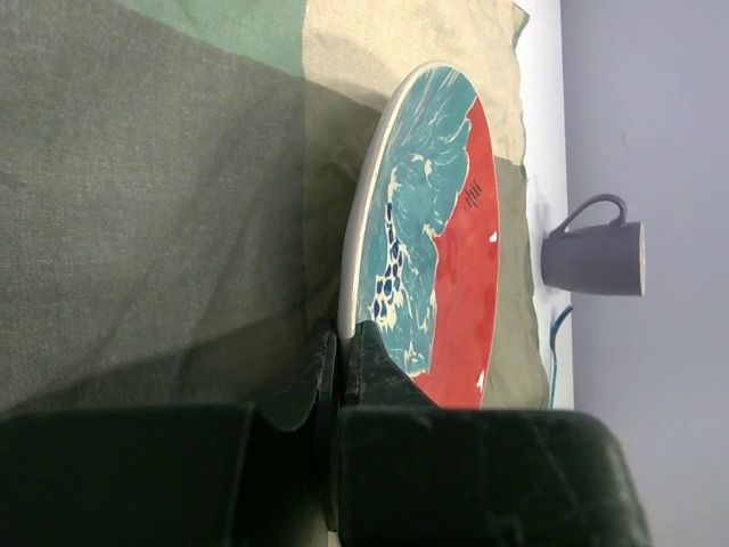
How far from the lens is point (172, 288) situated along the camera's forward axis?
0.128 meters

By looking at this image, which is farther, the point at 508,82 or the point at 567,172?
the point at 567,172

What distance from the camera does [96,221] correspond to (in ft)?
0.357

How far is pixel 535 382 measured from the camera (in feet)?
1.413

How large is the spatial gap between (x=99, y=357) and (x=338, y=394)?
2.40 inches

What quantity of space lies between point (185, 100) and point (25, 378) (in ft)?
0.273

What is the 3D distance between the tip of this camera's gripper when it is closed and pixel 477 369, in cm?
15.6

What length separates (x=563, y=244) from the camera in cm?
50.5

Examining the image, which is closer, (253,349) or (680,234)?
(253,349)

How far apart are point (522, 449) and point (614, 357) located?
2.523 ft

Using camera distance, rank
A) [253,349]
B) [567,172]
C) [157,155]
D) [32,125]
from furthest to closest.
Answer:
[567,172] > [253,349] > [157,155] > [32,125]

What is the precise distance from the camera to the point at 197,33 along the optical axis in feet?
0.431

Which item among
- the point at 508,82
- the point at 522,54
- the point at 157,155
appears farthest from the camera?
the point at 522,54

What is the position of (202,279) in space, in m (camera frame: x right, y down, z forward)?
(-0.051, 0.000, 0.136)

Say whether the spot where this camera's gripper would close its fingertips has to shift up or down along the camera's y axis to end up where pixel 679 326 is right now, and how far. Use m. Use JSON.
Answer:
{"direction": "down", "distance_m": 0.051}

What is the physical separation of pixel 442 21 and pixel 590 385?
2.077ft

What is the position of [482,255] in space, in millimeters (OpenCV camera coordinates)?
(74, -16, 287)

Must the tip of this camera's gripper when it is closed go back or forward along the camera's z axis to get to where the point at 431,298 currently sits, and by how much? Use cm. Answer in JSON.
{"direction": "forward", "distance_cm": 8.9}

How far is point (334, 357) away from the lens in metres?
0.111

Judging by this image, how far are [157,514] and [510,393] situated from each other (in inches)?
15.04

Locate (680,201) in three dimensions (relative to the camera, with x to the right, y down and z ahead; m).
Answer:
(0.442, -0.111, 0.623)

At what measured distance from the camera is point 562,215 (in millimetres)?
626

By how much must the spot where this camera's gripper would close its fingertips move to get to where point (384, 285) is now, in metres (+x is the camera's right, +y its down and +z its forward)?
(0.013, -0.014, 0.043)

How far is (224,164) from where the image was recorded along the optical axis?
5.57 inches

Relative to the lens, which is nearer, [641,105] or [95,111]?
[95,111]

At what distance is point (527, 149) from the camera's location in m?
0.480

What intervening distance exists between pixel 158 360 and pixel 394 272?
0.108 m
